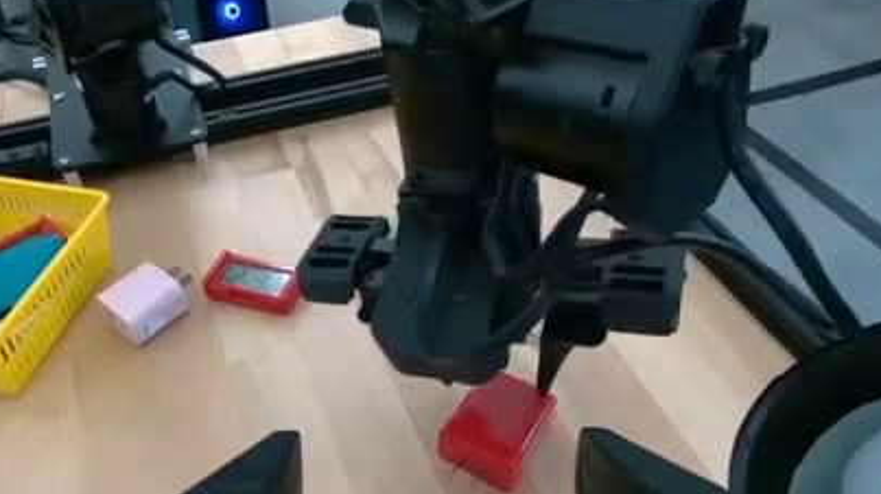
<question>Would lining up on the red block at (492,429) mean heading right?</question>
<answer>Yes.</answer>
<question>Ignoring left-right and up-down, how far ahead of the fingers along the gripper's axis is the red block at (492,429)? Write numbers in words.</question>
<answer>Ten inches.</answer>
